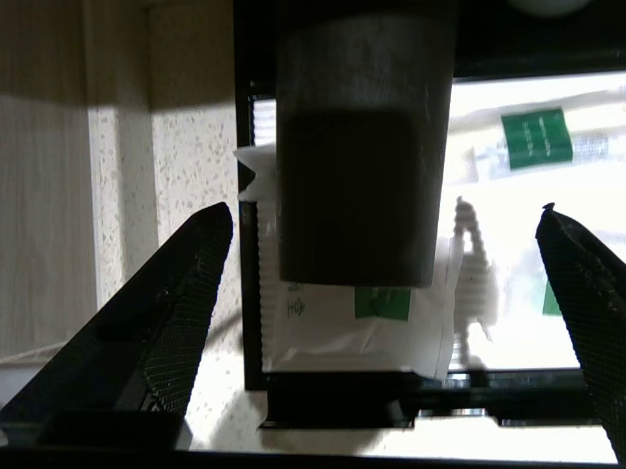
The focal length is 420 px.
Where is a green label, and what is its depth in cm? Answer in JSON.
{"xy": [536, 134], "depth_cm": 20.9}
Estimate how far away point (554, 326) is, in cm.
20.4
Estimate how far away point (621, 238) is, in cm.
19.9
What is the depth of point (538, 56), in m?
0.214
